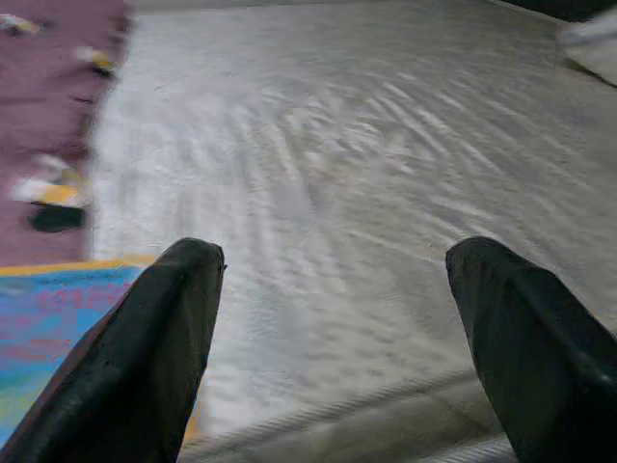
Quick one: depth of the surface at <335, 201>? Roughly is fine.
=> Around 480 mm.
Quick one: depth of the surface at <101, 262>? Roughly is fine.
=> Around 381 mm.
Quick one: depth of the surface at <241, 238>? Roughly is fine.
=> Around 430 mm.
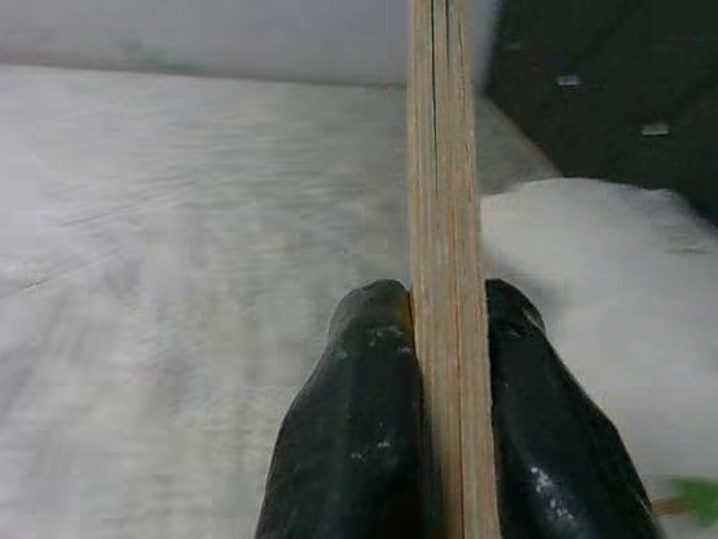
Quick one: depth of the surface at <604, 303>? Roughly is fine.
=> Around 495 mm.
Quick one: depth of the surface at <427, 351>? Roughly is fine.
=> Around 70 mm.
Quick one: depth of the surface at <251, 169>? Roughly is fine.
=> Around 956 mm.
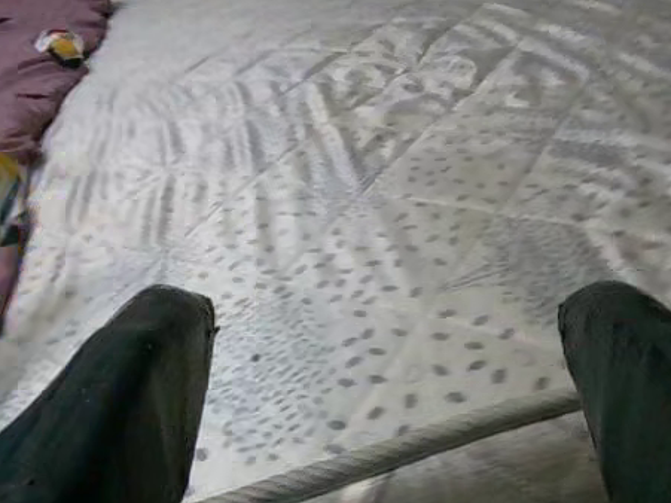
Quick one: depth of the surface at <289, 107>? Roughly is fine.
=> Around 584 mm.
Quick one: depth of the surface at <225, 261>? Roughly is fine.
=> Around 392 mm.
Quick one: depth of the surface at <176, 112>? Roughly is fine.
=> Around 641 mm.
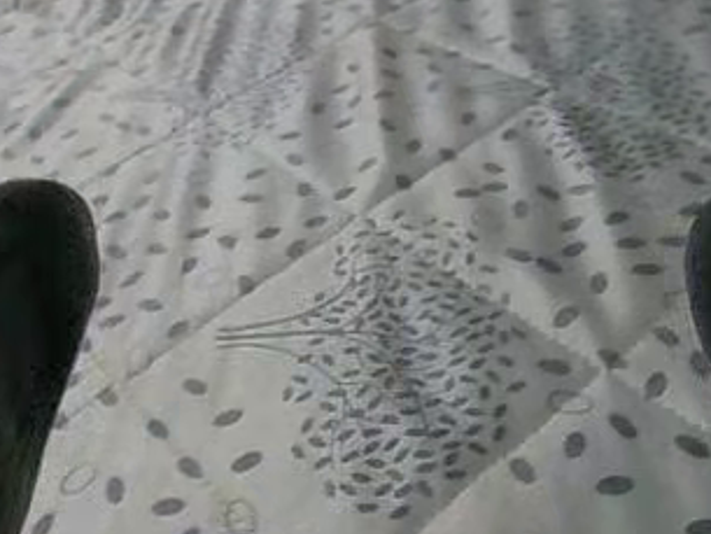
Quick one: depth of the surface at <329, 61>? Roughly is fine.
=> Around 408 mm.
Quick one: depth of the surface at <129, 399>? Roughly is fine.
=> Around 287 mm.
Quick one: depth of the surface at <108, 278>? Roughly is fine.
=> Around 329 mm.
